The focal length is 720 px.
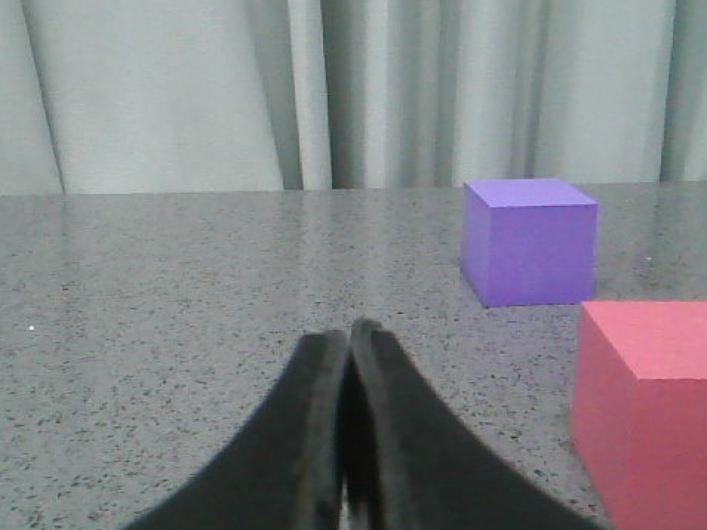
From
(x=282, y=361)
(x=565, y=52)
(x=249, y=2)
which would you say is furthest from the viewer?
(x=565, y=52)

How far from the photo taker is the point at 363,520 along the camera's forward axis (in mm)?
93

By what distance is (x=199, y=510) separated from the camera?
0.069 metres

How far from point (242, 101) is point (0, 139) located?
214mm

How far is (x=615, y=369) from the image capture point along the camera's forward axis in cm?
24.5

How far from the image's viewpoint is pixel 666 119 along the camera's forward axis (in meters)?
0.676

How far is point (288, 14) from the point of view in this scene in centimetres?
62.1

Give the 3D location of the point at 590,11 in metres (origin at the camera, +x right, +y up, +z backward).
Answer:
(0.209, 0.224, -0.631)

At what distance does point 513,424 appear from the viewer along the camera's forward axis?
1.010 ft

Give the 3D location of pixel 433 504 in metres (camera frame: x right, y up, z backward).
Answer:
(0.007, -0.022, -0.070)

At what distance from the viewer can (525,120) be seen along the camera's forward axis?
0.694 m

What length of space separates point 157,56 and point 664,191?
461mm

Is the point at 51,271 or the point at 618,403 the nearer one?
the point at 618,403

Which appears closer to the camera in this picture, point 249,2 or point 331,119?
point 249,2

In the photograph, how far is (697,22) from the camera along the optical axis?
0.646 m

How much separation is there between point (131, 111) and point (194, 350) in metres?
0.341

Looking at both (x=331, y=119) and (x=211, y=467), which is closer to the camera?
(x=211, y=467)

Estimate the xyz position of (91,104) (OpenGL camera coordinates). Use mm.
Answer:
(-232, 142, -633)

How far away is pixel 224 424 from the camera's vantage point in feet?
1.013

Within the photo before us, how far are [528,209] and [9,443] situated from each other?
0.896 ft

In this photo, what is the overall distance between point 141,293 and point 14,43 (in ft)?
1.003

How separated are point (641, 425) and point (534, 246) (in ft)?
0.601

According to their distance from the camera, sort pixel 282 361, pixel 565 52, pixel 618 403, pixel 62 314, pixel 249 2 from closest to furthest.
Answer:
pixel 618 403, pixel 282 361, pixel 62 314, pixel 249 2, pixel 565 52
